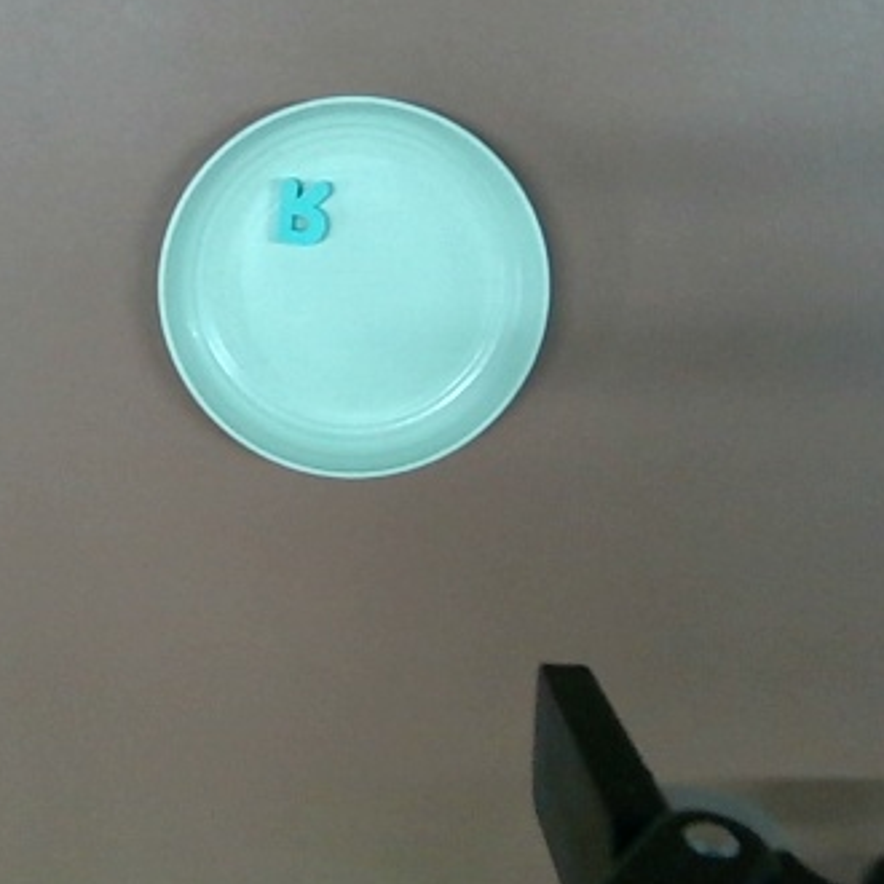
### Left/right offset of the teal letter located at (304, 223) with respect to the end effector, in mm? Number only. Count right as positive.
+13

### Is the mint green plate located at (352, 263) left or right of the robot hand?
right

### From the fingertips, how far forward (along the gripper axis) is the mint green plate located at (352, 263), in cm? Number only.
39.4

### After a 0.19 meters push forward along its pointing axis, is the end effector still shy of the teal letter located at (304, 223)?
yes

